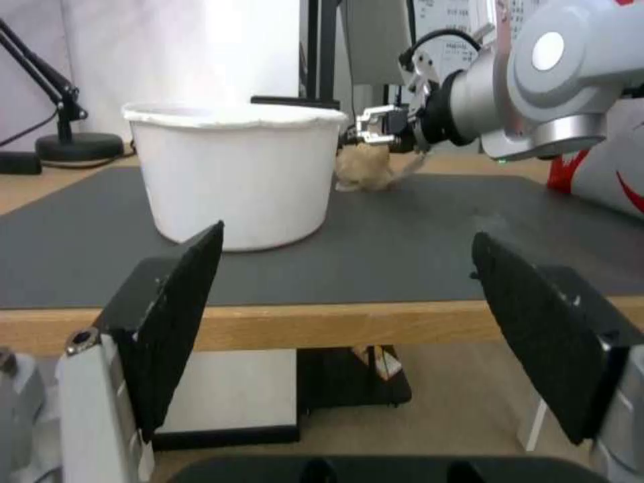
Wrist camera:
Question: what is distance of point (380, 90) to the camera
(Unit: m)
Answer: Approximately 2.913 meters

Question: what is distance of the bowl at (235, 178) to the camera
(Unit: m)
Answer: Approximately 0.278 meters

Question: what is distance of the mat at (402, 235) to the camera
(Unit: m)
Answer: Approximately 0.372 meters

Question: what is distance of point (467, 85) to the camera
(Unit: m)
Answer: Approximately 0.358 meters

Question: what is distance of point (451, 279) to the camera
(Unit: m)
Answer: Approximately 0.295 meters

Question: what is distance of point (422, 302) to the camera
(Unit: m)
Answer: Approximately 0.266 meters

